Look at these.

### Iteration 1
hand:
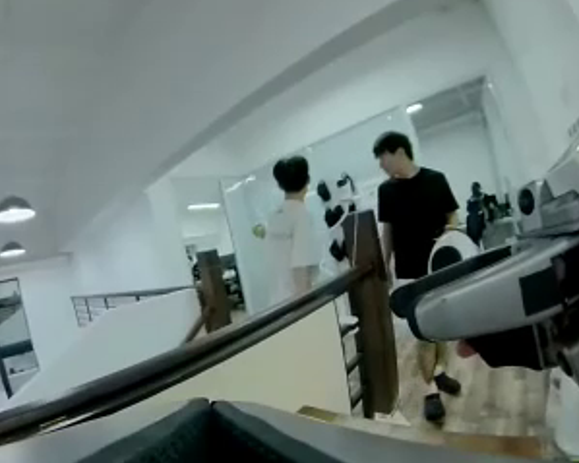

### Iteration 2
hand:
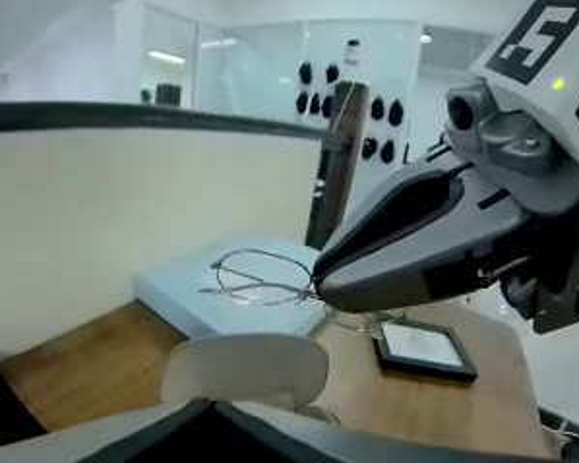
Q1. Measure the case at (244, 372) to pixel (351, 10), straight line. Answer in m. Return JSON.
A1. {"value_m": 3.76}

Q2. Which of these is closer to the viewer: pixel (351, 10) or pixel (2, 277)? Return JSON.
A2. {"value": "pixel (2, 277)"}

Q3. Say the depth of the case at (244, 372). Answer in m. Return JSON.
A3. {"value_m": 0.26}

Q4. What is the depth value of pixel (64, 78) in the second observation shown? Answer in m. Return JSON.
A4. {"value_m": 2.88}

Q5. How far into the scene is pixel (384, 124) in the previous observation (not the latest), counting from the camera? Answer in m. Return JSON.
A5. {"value_m": 3.29}

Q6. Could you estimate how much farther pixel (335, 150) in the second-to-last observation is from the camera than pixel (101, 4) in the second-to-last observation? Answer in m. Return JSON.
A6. {"value_m": 1.74}

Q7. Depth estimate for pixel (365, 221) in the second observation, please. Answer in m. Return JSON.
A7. {"value_m": 0.19}

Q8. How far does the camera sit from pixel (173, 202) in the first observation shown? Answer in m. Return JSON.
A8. {"value_m": 3.35}

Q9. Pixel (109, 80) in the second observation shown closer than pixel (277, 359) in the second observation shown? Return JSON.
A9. {"value": false}

